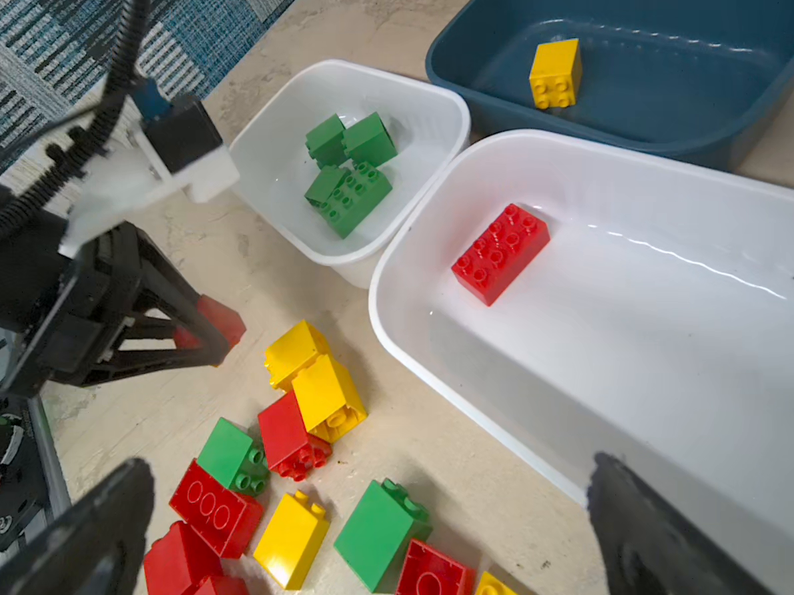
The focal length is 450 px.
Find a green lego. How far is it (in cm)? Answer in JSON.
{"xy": [389, 521], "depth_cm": 24.3}
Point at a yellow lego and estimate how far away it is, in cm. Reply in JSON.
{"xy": [292, 541], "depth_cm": 27.7}
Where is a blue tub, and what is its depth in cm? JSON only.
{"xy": [696, 27], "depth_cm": 33.8}
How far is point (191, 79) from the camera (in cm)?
76.2
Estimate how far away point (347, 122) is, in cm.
50.1
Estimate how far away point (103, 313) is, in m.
0.210
